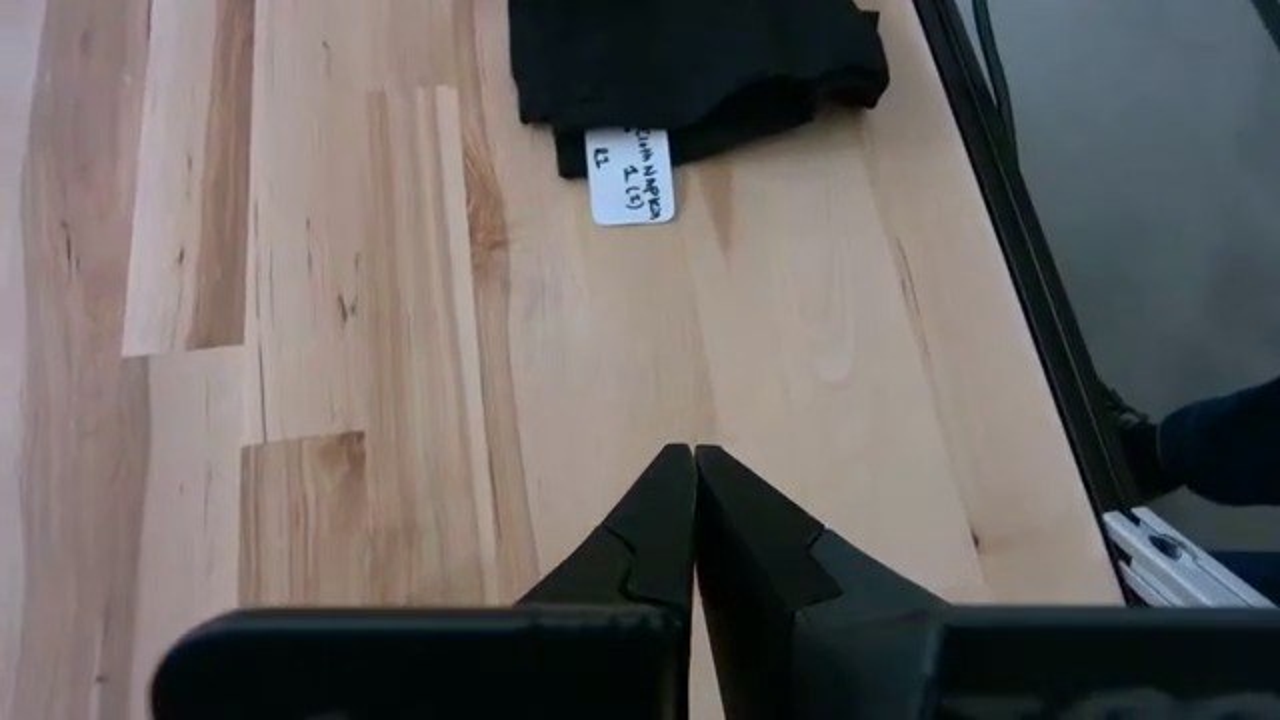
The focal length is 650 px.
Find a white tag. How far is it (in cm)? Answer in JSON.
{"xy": [631, 179], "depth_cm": 27.5}
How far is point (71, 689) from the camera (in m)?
0.206
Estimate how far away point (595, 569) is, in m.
0.064
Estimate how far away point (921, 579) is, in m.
0.235
